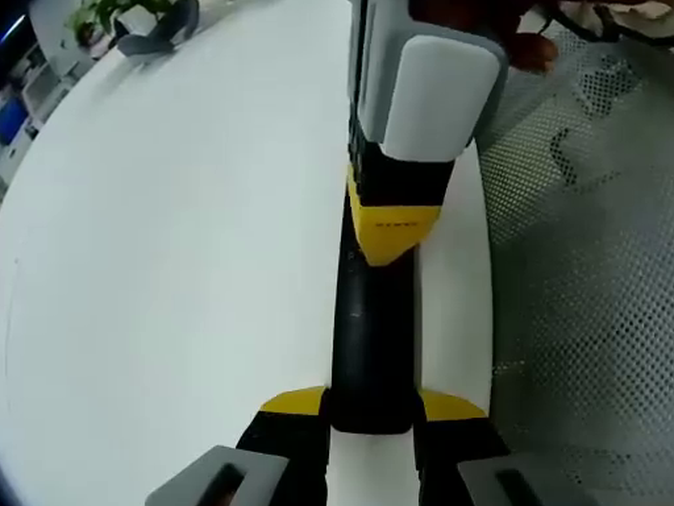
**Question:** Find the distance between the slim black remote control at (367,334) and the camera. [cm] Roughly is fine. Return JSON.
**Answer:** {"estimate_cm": 13}

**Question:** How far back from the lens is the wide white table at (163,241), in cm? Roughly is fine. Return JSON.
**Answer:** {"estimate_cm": 17}

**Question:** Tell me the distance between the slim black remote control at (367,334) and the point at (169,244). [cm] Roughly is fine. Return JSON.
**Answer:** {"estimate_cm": 15}

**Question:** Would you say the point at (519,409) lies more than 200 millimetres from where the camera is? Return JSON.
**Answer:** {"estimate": false}

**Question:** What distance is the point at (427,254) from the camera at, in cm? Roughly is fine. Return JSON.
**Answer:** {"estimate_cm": 15}

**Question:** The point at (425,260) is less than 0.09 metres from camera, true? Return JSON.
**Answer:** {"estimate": false}

